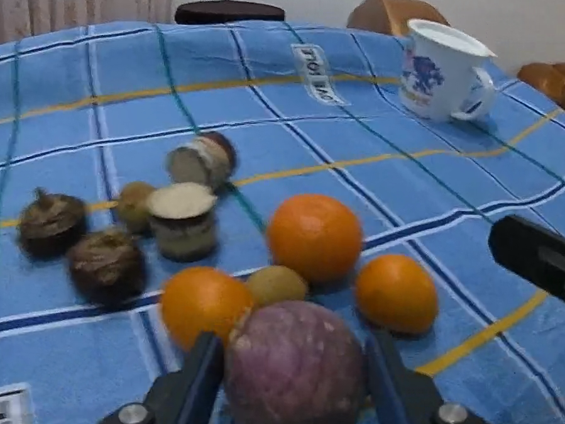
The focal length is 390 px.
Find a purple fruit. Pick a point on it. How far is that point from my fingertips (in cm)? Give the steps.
Where the fingertips would meet: pixel (292, 343), depth ≈ 13.1 cm
Purple fruit: pixel (295, 359), depth ≈ 10.2 cm
Ahead = object depth - fingertip depth = 10.2 - 13.1 = -2.9 cm
Right of the fingertips ≈ 0.1 cm
Down from the fingertips ≈ -0.3 cm
Straight-line distance = √(ahead² + right² + down²) = √((-2.9)² + 0.1² + (-0.3)²) = 2.9 cm
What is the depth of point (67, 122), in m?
0.275
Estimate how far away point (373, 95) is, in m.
0.410
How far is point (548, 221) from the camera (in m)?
0.275
